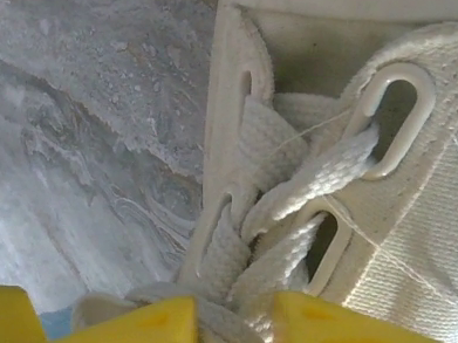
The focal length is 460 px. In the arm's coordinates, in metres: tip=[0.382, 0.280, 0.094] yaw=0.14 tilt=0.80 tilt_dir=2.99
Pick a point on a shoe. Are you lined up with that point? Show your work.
Shoe: pixel (405, 112)
Where the gripper would land if it went straight down: (236, 315)
Offset right in the picture ≈ 0.022 m
Offset up in the picture ≈ 0.040 m
Picture right, in the arm's axes = (cos(yaw), sin(yaw)) = (cos(0.14), sin(0.14)) = (0.990, 0.140)
Picture up, in the arm's axes = (-sin(yaw), cos(yaw)) = (-0.140, 0.990)
Move = offset right · picture right + offset up · picture up = 0.022 · (0.990, 0.140) + 0.040 · (-0.140, 0.990) = (0.016, 0.043) m
Target = tip + move = (0.382, 0.280) + (0.016, 0.043) = (0.398, 0.323) m
Length of the move = √(0.016² + 0.043²) = 0.046 m
Lined up (within 0.02 m)? 0.046 ≥ 0.02, so no
